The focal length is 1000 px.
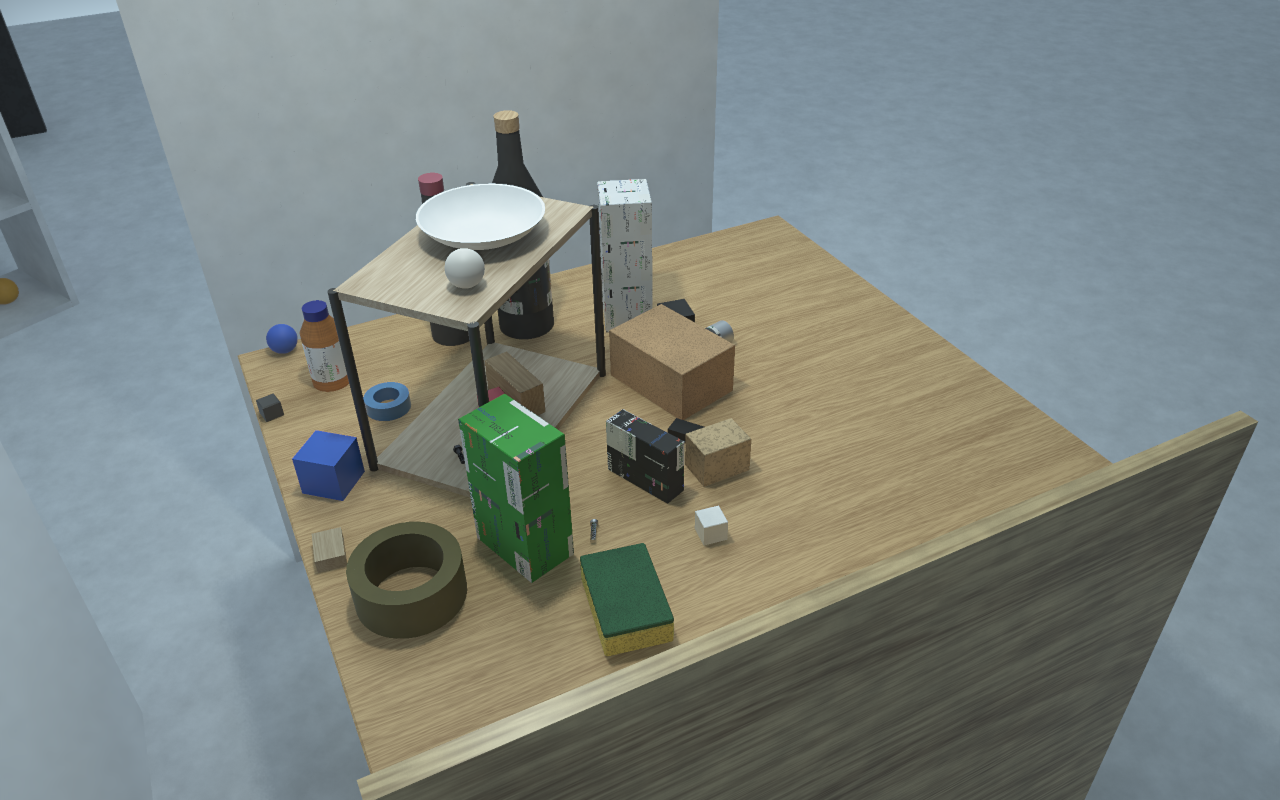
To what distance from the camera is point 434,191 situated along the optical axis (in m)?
1.235

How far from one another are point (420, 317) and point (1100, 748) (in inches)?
40.04

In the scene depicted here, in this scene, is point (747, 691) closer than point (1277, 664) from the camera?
Yes

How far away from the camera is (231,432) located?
86.29 inches

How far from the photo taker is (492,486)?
0.978 meters

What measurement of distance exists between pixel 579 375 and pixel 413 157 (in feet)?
1.693

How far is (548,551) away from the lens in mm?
1009

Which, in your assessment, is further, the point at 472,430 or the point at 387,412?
the point at 387,412

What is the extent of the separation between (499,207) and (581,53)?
56.0 centimetres

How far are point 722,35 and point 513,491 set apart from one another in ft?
12.347

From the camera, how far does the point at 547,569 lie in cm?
102.2

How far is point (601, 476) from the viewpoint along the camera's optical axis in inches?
44.91

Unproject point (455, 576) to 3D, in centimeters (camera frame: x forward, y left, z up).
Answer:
(96.2, 17.7, -16.9)

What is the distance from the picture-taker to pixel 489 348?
133.2 cm

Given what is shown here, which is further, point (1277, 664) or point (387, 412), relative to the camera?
point (1277, 664)

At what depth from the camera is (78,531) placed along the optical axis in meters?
1.954

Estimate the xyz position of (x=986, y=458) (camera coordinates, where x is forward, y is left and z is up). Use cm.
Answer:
(115.5, -39.9, -6.7)

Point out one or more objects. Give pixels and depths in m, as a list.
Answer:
- block [329,550]: 1.032 m
